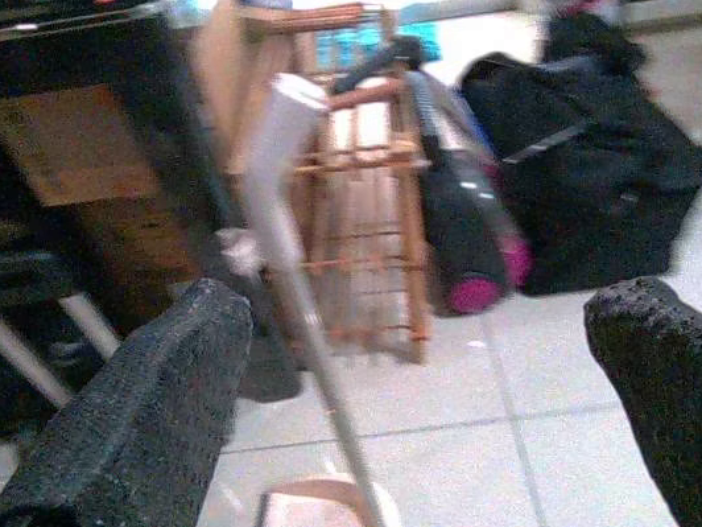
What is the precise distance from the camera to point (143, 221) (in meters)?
0.91

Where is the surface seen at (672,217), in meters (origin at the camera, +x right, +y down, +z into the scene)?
(0.598, -0.086, 0.971)

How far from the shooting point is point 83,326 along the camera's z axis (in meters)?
0.76

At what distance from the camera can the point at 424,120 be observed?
87.6 centimetres

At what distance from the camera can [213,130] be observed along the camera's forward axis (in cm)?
65.1

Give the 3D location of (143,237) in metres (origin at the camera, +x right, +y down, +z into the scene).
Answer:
(-0.353, -0.044, 0.931)

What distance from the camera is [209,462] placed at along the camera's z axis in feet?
0.27

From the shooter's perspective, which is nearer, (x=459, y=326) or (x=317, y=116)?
(x=317, y=116)

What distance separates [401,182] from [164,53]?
348 millimetres

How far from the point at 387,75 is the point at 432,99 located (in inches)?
4.00

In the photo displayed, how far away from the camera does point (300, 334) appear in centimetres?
38.6

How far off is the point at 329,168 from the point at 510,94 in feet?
1.42

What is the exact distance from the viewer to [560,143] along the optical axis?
915mm

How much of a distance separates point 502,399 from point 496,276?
22.9cm

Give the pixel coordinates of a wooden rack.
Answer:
[364, 178]

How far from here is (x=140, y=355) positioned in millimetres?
75

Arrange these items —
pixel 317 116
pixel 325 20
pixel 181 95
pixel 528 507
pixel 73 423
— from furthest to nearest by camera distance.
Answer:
pixel 325 20 → pixel 528 507 → pixel 181 95 → pixel 317 116 → pixel 73 423

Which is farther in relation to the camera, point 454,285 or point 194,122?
point 454,285
